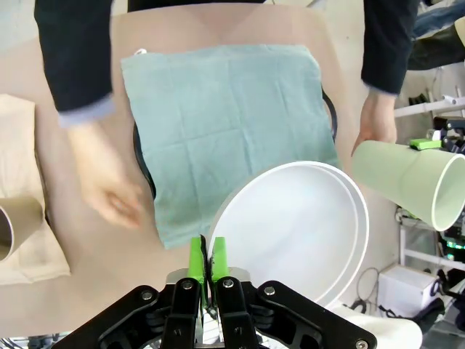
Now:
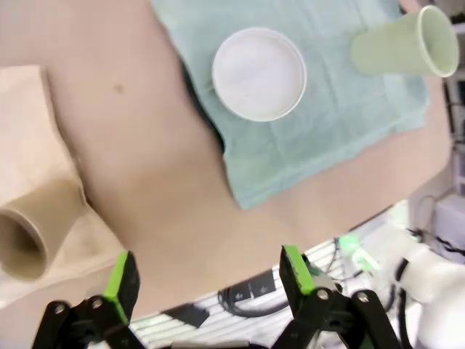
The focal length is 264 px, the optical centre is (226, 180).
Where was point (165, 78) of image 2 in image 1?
[120, 137]
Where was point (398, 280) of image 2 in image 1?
hidden
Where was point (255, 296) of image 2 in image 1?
hidden
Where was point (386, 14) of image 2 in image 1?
[310, 100]
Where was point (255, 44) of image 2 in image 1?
[191, 121]
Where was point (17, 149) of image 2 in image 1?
[0, 164]
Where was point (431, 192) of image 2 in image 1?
[375, 264]
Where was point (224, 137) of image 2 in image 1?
[156, 189]
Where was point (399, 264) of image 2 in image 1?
hidden
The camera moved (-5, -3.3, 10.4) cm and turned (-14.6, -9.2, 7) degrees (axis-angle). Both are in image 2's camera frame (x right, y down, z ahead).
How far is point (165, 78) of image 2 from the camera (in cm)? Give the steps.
In image 1: (120, 137)
Lens distortion: too large to triangulate
Estimated depth ≈ 33.0 cm
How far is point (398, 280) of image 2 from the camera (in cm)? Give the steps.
In image 1: hidden, so can't triangulate
Estimated depth ≈ 47.9 cm
